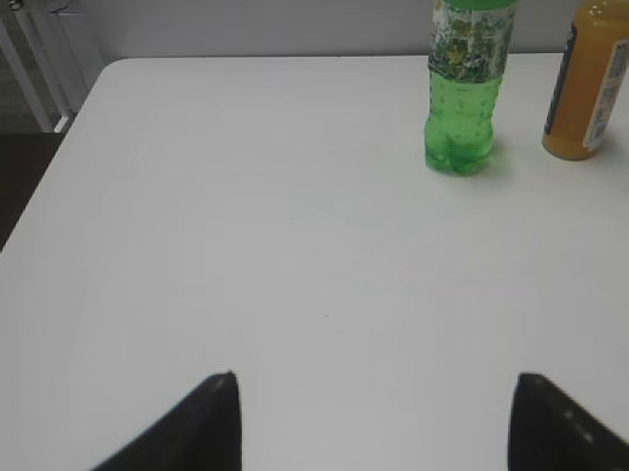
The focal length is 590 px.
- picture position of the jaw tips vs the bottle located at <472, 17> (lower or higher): lower
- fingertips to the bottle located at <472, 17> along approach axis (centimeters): 37.7
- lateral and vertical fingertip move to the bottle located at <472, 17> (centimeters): right: 7.6 and up: 8.7
